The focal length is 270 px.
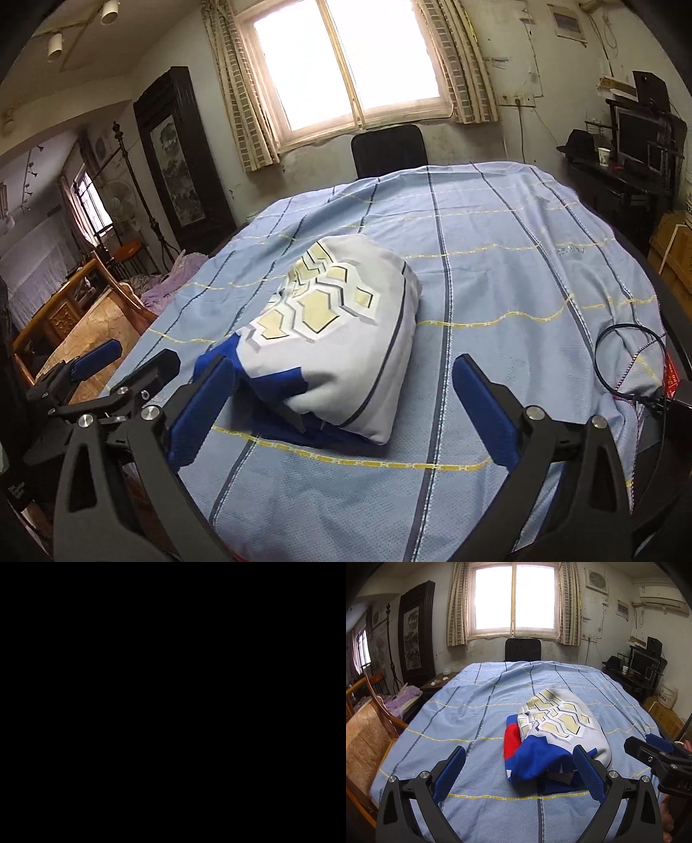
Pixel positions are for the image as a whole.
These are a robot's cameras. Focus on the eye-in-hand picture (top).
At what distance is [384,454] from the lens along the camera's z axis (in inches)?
7.24

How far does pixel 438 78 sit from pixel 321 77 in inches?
27.61

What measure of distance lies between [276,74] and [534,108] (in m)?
1.625

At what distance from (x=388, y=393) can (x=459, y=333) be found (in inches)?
5.05

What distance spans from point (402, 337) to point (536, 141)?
1.655 meters

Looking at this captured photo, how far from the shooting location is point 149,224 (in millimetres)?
1967

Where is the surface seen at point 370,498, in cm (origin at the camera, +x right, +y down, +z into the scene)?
(2.1, 16.1, 15.2)

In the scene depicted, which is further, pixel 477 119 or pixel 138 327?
pixel 477 119

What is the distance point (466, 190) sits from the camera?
594 mm

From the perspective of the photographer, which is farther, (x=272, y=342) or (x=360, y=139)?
(x=360, y=139)

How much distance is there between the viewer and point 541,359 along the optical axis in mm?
197

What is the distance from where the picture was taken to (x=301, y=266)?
33.8 centimetres

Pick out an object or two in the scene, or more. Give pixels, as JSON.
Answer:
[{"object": "black cable", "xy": [628, 359]}]

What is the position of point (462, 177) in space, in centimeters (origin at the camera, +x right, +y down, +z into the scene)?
(34.3, -30.3, 67.0)

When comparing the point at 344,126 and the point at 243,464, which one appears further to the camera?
the point at 344,126

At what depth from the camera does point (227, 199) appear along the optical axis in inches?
72.97

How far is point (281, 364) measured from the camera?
184mm

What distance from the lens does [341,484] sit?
0.168m
